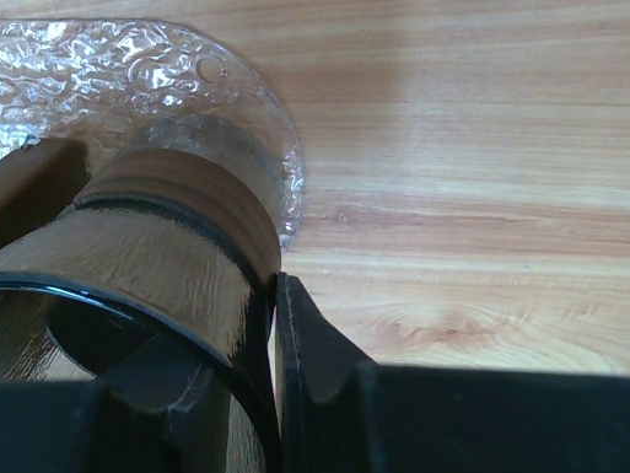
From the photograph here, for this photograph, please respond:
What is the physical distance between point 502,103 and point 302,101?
0.216 ft

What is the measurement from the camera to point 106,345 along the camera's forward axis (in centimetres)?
14.6

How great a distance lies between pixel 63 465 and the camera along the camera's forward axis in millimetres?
30

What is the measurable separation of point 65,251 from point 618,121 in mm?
175

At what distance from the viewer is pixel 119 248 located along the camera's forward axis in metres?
0.096

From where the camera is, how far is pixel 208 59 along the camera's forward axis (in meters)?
0.174

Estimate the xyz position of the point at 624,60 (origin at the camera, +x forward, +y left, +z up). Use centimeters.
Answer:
(17.3, -9.5, 5.5)

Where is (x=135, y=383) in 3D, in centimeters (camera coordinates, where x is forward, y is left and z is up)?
(7.2, 2.5, -2.1)

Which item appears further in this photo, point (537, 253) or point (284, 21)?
point (537, 253)

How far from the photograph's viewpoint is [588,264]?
21.1cm

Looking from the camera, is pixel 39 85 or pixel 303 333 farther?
pixel 39 85

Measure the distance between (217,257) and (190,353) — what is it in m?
0.032

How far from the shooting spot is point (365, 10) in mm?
167

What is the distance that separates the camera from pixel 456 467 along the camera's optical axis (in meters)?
0.033

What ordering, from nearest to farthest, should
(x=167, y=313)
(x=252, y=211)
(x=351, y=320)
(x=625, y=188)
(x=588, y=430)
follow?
1. (x=588, y=430)
2. (x=167, y=313)
3. (x=252, y=211)
4. (x=625, y=188)
5. (x=351, y=320)

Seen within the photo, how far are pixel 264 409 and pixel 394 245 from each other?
0.403ft

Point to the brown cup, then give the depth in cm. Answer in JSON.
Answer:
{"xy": [154, 251], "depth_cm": 10.0}

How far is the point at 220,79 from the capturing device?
0.581 ft
